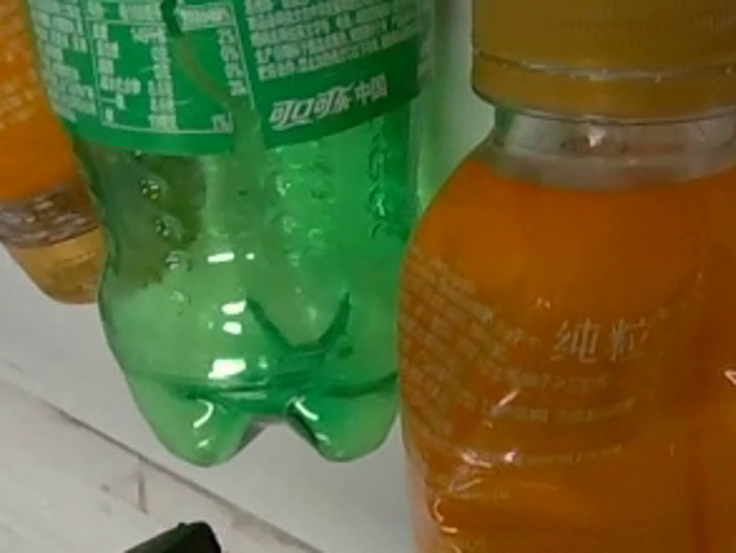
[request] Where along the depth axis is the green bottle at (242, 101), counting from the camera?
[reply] Somewhere near 145 millimetres.
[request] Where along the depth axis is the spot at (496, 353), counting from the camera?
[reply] Somewhere near 135 millimetres.
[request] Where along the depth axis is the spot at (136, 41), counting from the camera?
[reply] Somewhere near 142 millimetres.
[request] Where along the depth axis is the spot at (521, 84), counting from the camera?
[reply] Somewhere near 132 millimetres.
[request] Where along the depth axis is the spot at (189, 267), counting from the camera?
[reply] Somewhere near 166 millimetres.
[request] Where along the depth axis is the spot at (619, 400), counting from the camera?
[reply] Somewhere near 130 millimetres.
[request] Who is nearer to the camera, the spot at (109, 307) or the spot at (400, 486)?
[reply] The spot at (109, 307) is closest.
